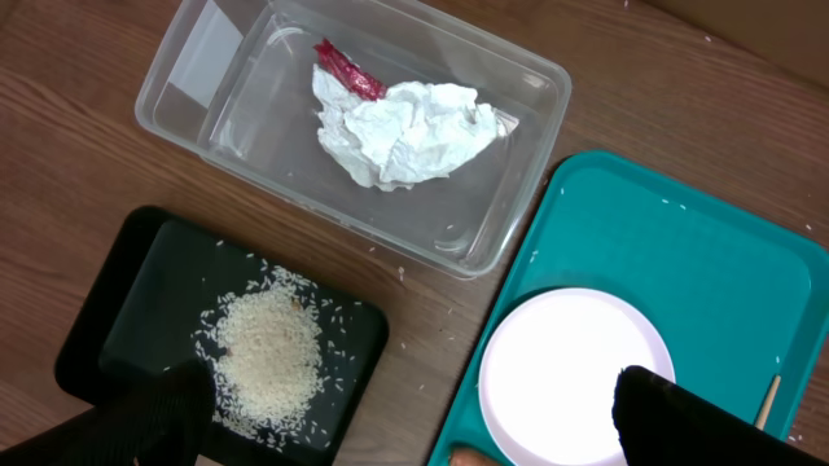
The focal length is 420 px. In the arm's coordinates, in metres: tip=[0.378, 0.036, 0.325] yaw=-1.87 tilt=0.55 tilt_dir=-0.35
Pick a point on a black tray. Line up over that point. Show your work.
Black tray: at (171, 269)
Going straight down, the gripper lands at: (405, 296)
Gap right in the picture ≈ -0.236 m
Gap up in the picture ≈ 0.025 m
Picture right, in the arm's axes = (cos(yaw), sin(yaw)) = (cos(-1.87), sin(-1.87)) = (-0.295, -0.956)
Picture up, in the arm's axes = (-sin(yaw), cos(yaw)) = (0.956, -0.295)
Move = gap right × picture right + gap up × picture up = -0.236 × (-0.295, -0.956) + 0.025 × (0.956, -0.295) = (0.094, 0.218) m
New position = tip + move = (0.378, 0.036) + (0.094, 0.218) = (0.472, 0.254) m
Length of the move = √(0.094² + 0.218²) = 0.237 m
Lined up already (within 0.02 m)? 0.237 ≥ 0.02, so no
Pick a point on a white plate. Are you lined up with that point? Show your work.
White plate: at (574, 335)
Going straight down, the gripper lands at: (405, 296)
Gap right in the picture ≈ 0.168 m
Gap up in the picture ≈ -0.036 m
Picture right, in the arm's axes = (cos(yaw), sin(yaw)) = (cos(-1.87), sin(-1.87)) = (-0.295, -0.956)
Picture up, in the arm's axes = (-sin(yaw), cos(yaw)) = (0.956, -0.295)
Move = gap right × picture right + gap up × picture up = 0.168 × (-0.295, -0.956) + (-0.036) × (0.956, -0.295) = (-0.084, -0.150) m
New position = tip + move = (0.378, 0.036) + (-0.084, -0.150) = (0.294, -0.114) m
Length of the move = √((-0.084)² + (-0.150)²) = 0.172 m
Lined up (within 0.02 m)? 0.172 ≥ 0.02, so no
